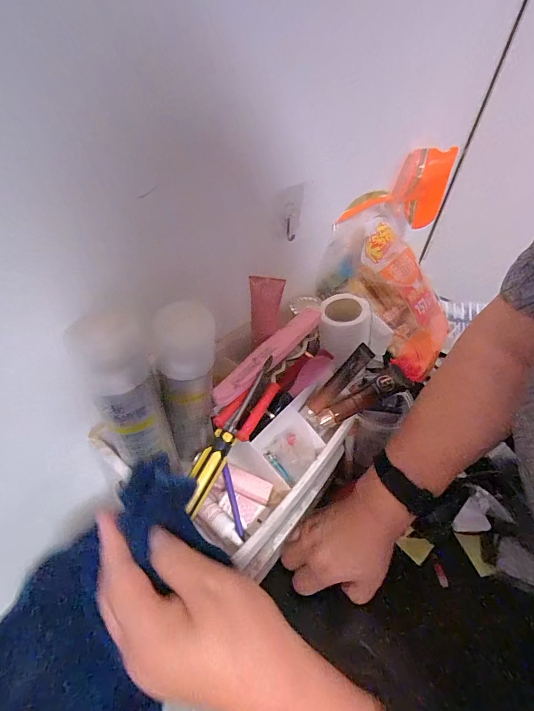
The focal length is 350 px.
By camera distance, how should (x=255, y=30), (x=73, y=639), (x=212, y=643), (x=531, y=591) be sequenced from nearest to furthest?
(x=212, y=643) < (x=255, y=30) < (x=73, y=639) < (x=531, y=591)

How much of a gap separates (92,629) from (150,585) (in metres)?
0.088

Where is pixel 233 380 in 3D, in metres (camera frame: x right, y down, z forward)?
(-0.033, 0.025, 0.345)

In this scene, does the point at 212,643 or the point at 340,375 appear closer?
the point at 212,643

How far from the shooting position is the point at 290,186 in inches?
15.22

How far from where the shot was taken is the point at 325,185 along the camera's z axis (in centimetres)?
43.6

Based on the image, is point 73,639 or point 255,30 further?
point 73,639

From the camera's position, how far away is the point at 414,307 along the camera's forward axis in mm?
548

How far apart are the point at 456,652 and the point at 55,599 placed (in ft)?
1.370

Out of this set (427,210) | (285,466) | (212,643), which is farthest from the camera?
(427,210)

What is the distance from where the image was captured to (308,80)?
11.88 inches

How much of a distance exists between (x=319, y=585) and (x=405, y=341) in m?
0.346

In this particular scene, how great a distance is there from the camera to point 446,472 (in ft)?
1.113

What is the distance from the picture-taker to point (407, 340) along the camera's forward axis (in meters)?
0.531

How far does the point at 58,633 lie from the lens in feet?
0.782

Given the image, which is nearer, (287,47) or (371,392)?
(287,47)

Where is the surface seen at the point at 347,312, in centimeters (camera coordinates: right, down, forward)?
(10.8, -5.8, 47.1)

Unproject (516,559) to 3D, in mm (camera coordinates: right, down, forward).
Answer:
(306, 250, 428)

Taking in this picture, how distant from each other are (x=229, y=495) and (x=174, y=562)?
11.4cm

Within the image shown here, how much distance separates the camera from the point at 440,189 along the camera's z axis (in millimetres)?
620

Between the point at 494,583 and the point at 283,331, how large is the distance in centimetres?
39.6

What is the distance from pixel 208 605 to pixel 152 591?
0.036 meters

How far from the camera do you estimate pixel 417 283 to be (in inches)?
22.29
